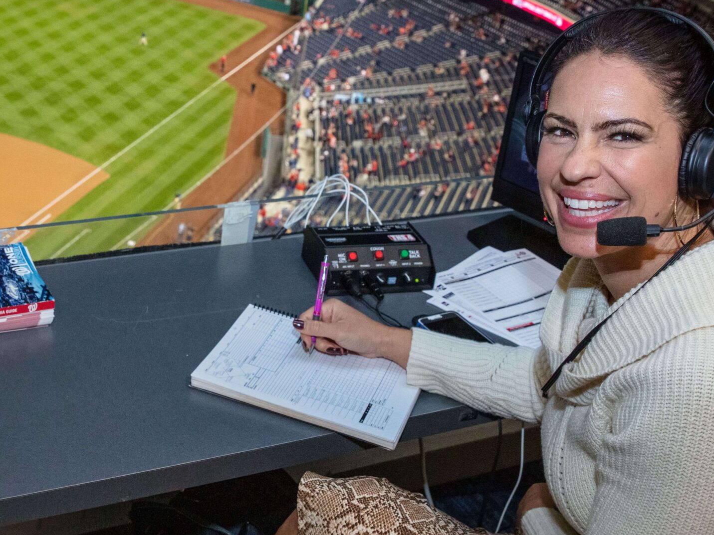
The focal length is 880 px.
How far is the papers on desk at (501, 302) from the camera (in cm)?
206.4
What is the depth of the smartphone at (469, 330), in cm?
187.7
